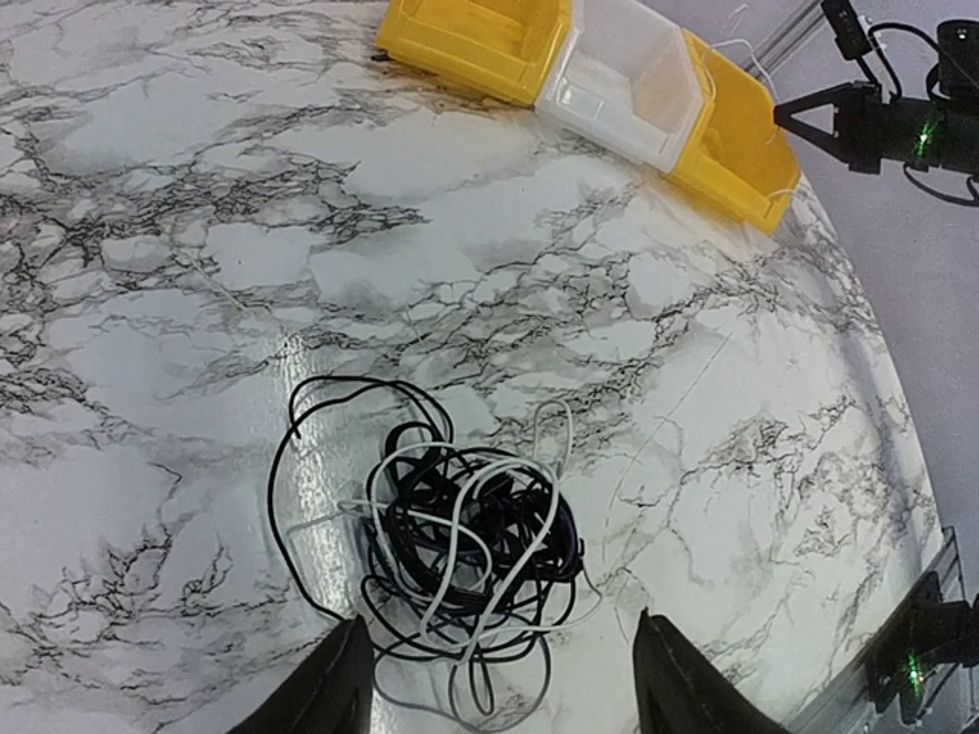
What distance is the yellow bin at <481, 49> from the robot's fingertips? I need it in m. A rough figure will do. approx 0.35 m
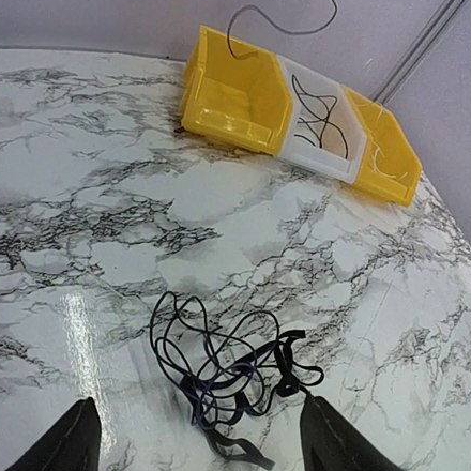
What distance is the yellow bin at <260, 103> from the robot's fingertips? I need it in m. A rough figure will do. approx 0.45 m
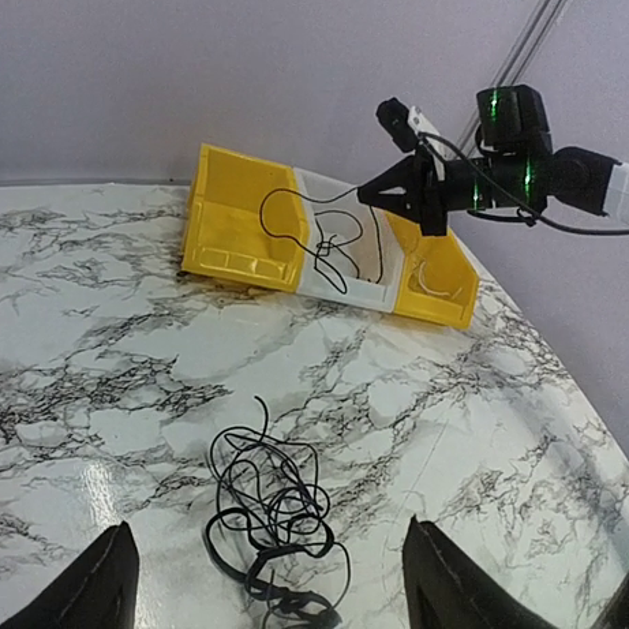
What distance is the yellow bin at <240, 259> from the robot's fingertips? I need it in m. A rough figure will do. approx 0.39 m
